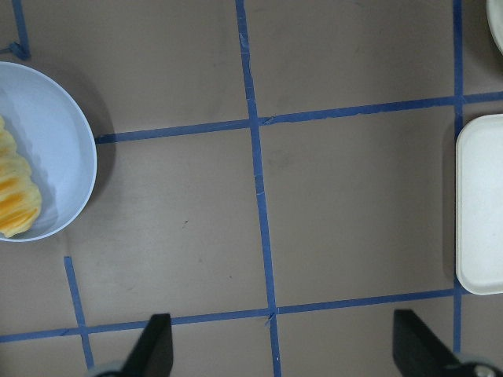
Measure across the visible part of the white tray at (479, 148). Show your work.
Real span ≈ 22.0 cm
Opposite edges: (479, 117), (479, 294)
Span in the image = 294 - 117 = 177 px
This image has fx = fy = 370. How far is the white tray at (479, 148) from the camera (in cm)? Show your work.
Depth = focal length · real span / span in the image = 370 · 22.0 / 177 = 46.0 cm
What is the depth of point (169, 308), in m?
0.468
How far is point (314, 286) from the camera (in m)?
0.463
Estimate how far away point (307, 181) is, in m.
0.437
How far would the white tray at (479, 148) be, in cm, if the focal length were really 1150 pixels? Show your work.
Depth = focal length · real span / span in the image = 1150 · 22.0 / 177 = 142.9 cm
